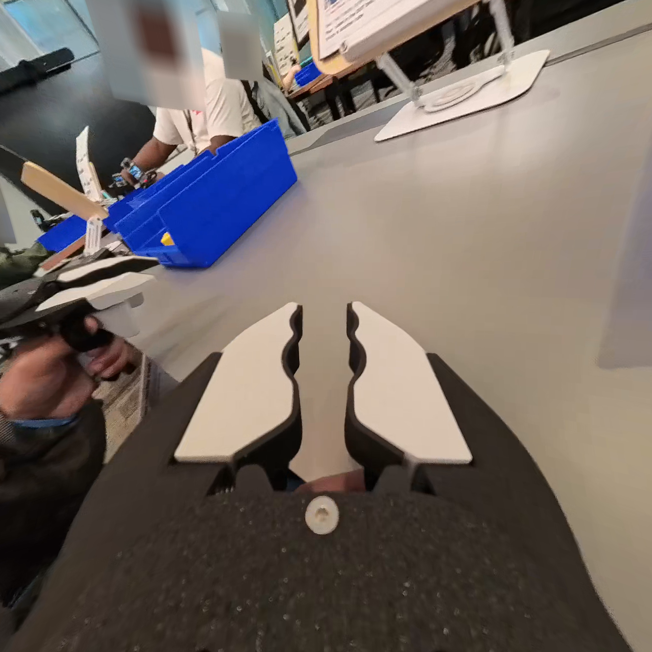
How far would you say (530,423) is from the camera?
122 mm

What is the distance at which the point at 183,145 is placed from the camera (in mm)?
1559

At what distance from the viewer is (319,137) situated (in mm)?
709

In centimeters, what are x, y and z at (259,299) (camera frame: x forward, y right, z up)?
(30.0, -7.3, 2.9)

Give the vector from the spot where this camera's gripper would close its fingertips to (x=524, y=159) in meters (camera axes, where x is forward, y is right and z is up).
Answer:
(0.111, 0.185, 0.145)

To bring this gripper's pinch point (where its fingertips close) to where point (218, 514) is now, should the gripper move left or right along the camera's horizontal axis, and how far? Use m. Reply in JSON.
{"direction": "left", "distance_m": 0.019}

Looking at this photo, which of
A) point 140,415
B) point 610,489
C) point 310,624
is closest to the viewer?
point 310,624

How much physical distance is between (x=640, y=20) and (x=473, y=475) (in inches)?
23.92

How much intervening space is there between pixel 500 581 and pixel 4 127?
4.382 meters

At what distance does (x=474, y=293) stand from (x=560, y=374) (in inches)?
2.74

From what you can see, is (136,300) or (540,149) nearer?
(540,149)

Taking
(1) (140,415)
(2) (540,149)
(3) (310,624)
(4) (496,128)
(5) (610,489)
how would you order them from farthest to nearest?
1. (1) (140,415)
2. (4) (496,128)
3. (2) (540,149)
4. (5) (610,489)
5. (3) (310,624)

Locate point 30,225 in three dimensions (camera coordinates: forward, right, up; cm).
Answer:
(300.0, -323.8, 110.4)

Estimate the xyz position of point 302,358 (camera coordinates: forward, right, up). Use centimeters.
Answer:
(21.1, -1.8, -2.5)

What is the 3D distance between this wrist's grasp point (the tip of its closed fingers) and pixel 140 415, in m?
0.694

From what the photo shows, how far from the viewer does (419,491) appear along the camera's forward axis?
0.209 feet

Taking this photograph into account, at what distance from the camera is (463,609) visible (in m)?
0.039

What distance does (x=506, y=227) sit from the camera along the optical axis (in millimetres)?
206

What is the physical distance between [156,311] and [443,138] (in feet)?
1.553

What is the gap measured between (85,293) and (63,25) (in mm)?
5684

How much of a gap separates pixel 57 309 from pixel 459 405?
0.303 m

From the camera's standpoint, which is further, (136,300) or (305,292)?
(136,300)

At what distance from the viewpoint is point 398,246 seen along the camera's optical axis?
252mm

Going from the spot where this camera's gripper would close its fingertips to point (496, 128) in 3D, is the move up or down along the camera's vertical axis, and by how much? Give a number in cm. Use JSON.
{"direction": "up", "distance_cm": 22.0}

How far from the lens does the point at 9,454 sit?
10.88 inches

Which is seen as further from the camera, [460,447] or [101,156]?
[101,156]

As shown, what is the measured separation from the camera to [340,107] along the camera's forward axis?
324.9cm
